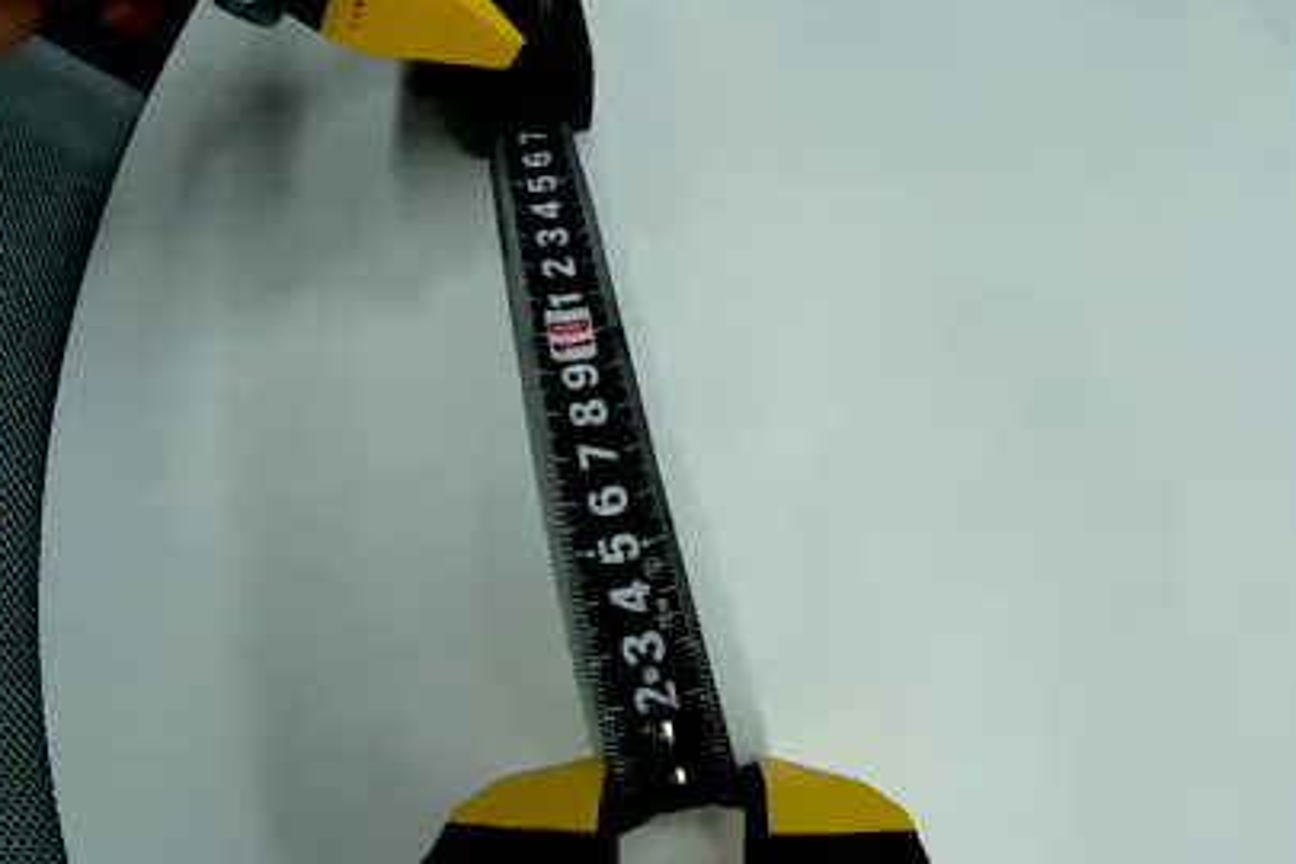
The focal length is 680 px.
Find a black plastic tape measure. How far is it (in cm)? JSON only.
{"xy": [644, 664], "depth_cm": 11.3}
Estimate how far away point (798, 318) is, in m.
0.16
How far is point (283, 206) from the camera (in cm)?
18.6
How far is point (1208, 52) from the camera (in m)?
0.20
